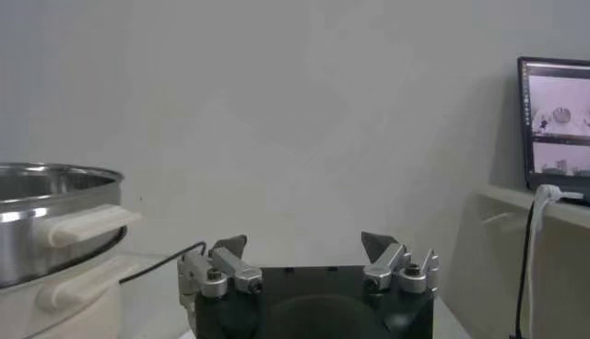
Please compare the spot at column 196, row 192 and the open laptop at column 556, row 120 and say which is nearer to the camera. The open laptop at column 556, row 120 is nearer the lens.
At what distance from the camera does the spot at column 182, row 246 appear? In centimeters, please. Depth: 67.0 cm.
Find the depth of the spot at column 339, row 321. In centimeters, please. About 12.2 cm from the camera.
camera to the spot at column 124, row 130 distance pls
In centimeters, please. Estimated at 65.0 cm.
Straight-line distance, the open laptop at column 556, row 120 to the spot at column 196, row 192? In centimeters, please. It comes to 67.7 cm.
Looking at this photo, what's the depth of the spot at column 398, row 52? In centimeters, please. Depth: 56.5 cm.
